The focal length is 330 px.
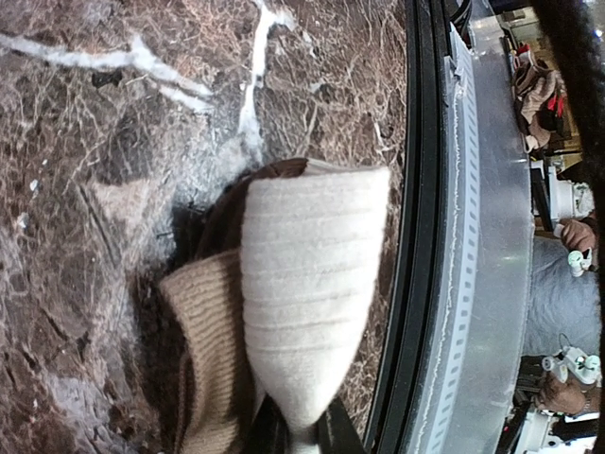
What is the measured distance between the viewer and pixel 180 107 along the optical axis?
0.084 metres

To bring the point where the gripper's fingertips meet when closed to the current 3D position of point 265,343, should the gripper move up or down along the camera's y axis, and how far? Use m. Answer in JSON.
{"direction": "up", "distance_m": 0.025}

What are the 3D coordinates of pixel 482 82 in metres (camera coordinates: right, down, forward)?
(0.210, -0.163, 0.296)

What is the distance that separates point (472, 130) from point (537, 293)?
0.732 metres

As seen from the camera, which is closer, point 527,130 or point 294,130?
point 294,130

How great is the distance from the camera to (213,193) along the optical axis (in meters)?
0.091

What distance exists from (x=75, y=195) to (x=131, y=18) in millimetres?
53

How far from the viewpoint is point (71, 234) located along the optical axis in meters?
0.065

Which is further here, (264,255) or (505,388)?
(505,388)

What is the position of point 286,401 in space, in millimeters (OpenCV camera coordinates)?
(-2, 41, 70)

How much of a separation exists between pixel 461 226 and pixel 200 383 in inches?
8.04

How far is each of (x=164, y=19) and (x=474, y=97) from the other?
0.285m

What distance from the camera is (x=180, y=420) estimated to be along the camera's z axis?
0.077 m

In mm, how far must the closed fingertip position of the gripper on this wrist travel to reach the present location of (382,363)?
73

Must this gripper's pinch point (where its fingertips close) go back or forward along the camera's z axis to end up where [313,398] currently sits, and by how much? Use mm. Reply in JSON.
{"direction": "back", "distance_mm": 21}

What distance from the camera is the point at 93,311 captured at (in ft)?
0.220

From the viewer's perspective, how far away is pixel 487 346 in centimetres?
27.3

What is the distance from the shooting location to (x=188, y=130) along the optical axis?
0.086 meters

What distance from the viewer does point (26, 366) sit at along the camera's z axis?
0.177 ft

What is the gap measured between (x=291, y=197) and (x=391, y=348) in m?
0.120

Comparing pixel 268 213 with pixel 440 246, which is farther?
pixel 440 246

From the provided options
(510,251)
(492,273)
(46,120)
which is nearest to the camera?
(46,120)

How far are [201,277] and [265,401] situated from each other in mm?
37

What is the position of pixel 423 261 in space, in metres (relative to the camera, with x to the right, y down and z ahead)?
(0.073, 0.019, 0.176)

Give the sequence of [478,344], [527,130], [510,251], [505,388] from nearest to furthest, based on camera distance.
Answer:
[478,344]
[510,251]
[505,388]
[527,130]

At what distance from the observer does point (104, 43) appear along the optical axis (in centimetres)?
6.7

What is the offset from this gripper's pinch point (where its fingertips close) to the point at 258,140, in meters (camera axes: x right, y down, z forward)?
(-0.014, -0.080, 0.012)
